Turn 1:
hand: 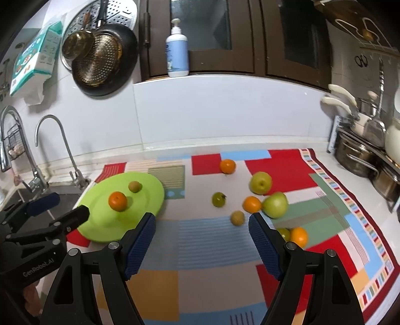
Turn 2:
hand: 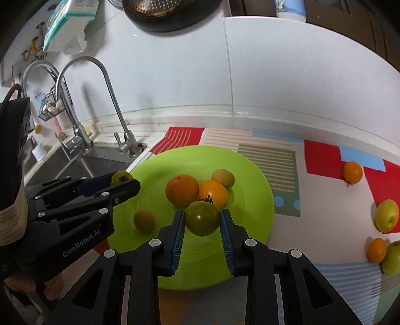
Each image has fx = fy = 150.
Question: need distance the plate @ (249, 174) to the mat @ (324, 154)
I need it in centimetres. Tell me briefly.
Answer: ~16.9cm

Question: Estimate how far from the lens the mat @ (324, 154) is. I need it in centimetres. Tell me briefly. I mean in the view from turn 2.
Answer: Roughly 22.1cm from the viewpoint.

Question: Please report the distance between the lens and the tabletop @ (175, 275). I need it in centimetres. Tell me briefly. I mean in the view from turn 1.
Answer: The camera is 18.4cm from the tabletop @ (175, 275).

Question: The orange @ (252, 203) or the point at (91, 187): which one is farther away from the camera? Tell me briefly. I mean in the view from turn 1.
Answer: The point at (91, 187) is farther.

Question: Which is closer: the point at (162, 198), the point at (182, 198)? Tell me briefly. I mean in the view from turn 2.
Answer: It looks like the point at (182, 198) is nearer.

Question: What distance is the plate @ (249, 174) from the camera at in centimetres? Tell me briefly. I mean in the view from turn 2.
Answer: The depth is 20.5cm.

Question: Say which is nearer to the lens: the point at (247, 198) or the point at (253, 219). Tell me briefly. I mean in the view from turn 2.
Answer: The point at (253, 219) is closer.

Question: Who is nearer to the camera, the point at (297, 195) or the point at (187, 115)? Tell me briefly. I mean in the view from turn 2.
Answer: The point at (297, 195).

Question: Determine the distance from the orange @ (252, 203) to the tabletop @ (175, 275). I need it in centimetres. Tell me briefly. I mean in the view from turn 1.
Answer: I'd say 18.3cm.

